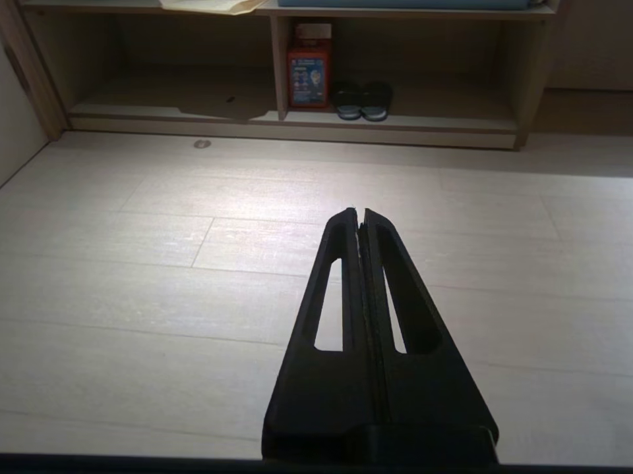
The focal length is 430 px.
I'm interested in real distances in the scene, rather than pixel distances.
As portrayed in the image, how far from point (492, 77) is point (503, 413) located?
4.524ft

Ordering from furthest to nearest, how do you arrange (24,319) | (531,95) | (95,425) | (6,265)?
1. (531,95)
2. (6,265)
3. (24,319)
4. (95,425)

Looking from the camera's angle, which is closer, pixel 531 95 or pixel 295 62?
pixel 531 95

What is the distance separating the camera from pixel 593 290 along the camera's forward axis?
97.5 centimetres

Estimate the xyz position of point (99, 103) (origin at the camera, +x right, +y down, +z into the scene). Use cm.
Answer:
(-80.8, -49.7, 159.8)

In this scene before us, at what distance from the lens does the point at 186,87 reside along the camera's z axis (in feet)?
5.52

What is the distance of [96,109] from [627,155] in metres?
1.85

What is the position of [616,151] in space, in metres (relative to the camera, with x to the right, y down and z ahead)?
(1.010, -0.290, 1.421)

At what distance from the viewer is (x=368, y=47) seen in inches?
68.70

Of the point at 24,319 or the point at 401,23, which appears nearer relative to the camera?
the point at 24,319

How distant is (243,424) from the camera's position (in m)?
0.76

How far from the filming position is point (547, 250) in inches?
42.50

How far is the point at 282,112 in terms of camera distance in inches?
57.63

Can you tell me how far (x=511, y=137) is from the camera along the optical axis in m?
1.41

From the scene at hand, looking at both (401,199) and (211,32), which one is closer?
(401,199)

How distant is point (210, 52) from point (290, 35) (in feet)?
1.78

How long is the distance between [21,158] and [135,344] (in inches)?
36.46

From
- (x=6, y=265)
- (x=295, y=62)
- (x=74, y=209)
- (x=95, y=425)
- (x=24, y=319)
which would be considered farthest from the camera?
(x=295, y=62)

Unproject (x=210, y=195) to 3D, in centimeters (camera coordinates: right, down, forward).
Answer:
(-31.6, -12.5, 127.7)

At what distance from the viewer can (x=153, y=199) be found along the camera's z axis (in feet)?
4.15

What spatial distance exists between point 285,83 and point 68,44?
0.81 meters

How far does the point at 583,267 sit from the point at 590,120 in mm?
830

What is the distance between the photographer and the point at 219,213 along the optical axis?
1211 mm
